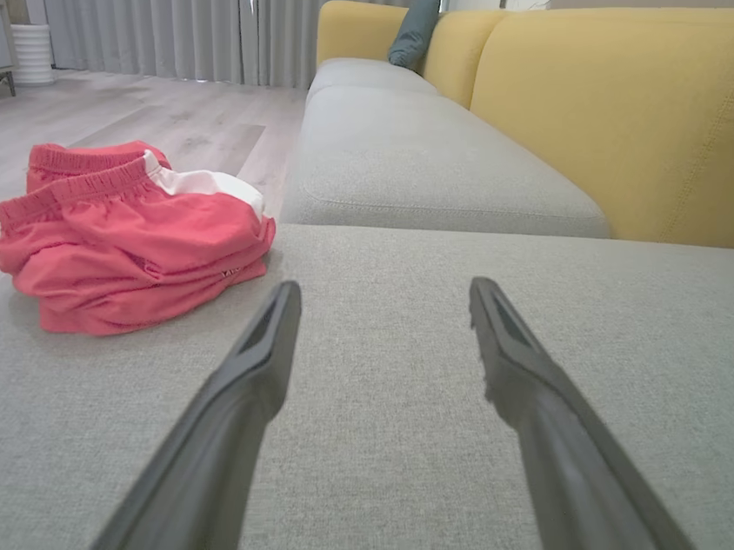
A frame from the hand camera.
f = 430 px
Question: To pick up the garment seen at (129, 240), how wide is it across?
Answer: 11.8 cm.

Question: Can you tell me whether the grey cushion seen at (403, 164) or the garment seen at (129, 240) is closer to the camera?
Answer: The garment.

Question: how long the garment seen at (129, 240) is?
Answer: 17.8 cm.

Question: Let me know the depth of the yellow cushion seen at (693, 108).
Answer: 63.0 cm.

